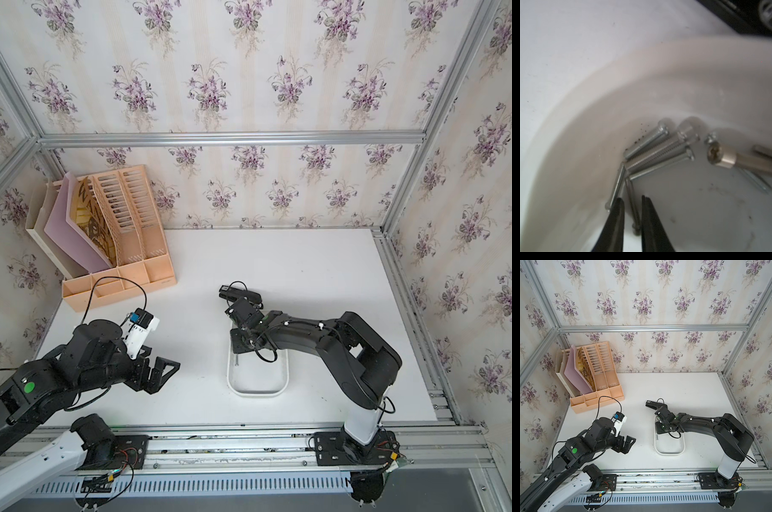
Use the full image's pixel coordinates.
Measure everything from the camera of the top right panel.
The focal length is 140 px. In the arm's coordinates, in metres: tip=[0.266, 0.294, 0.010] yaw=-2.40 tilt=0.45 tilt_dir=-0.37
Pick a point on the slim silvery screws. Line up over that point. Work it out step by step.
Slim silvery screws: at (656, 151)
Spot straight below the gripper: (629, 205)
Gap right in the picture ≈ 0.017 m
Gap up in the picture ≈ 0.036 m
Picture right, in the arm's axes = (cos(yaw), sin(yaw)) = (cos(-2.40), sin(-2.40)) = (-0.737, -0.675)
Picture up, in the arm's axes = (-sin(yaw), cos(yaw)) = (0.675, -0.737)
Move = gap right * picture right + gap up * picture up = 0.017 * (-0.737, -0.675) + 0.036 * (0.675, -0.737) = (0.012, -0.038) m
Goal = tip + move = (0.266, 0.294) + (0.012, -0.038) = (0.278, 0.256) m
Distance to move = sqrt(0.012^2 + (-0.038)^2) = 0.040 m
Lined up already (within 0.02 m)? 0.040 >= 0.02, so no
